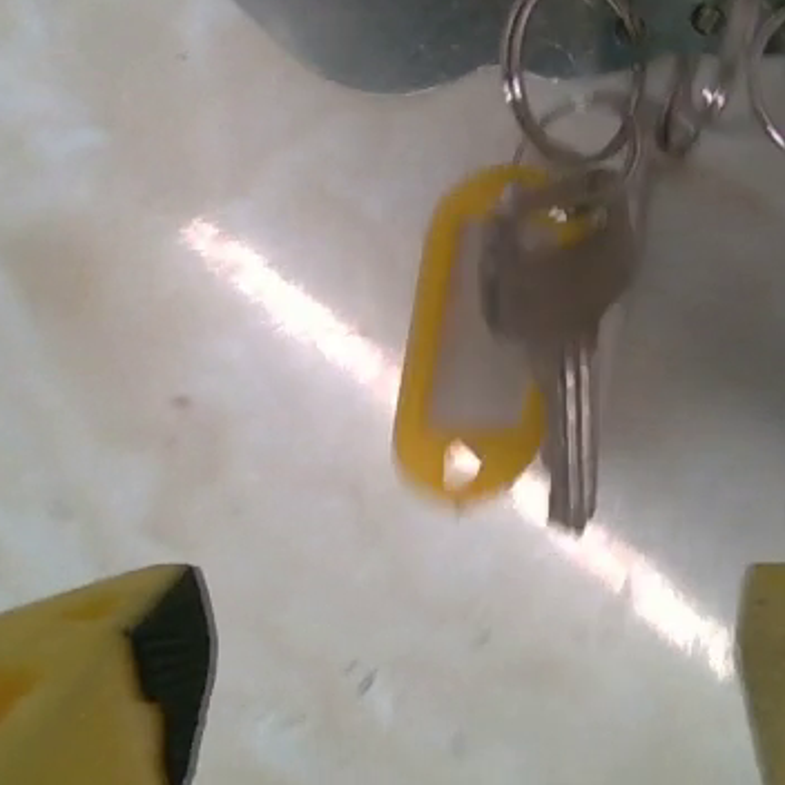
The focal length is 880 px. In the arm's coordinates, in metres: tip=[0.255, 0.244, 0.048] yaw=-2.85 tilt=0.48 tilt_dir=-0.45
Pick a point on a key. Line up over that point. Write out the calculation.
Key: at (574, 413)
Where the gripper would land: (561, 489)
Gap right in the picture ≈ 0.002 m
Gap up in the picture ≈ 0.012 m
Picture right, in the arm's axes = (cos(yaw), sin(yaw)) = (cos(-2.85), sin(-2.85)) = (-0.958, -0.287)
Picture up, in the arm's axes = (-sin(yaw), cos(yaw)) = (0.287, -0.958)
Move = gap right × picture right + gap up × picture up = 0.002 × (-0.958, -0.287) + 0.012 × (0.287, -0.958) = (0.002, -0.012) m
New position = tip + move = (0.255, 0.244) + (0.002, -0.012) = (0.257, 0.232) m
Distance to move = √(0.002² + (-0.012)²) = 0.012 m
Already lined up (within 0.02 m)? 0.012 < 0.02, so yes
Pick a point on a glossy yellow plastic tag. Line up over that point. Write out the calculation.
Glossy yellow plastic tag: at (464, 380)
Where the gripper would land: (561, 489)
Gap right in the picture ≈ -0.014 m
Gap up in the picture ≈ 0.016 m
Picture right, in the arm's axes = (cos(yaw), sin(yaw)) = (cos(-2.85), sin(-2.85)) = (-0.958, -0.287)
Picture up, in the arm's axes = (-sin(yaw), cos(yaw)) = (0.287, -0.958)
Move = gap right × picture right + gap up × picture up = -0.014 × (-0.958, -0.287) + 0.016 × (0.287, -0.958) = (0.018, -0.011) m
New position = tip + move = (0.255, 0.244) + (0.018, -0.011) = (0.273, 0.233) m
Distance to move = √(0.018² + (-0.011)²) = 0.021 m
Already lined up (within 0.02 m)? 0.021 ≥ 0.02, so no
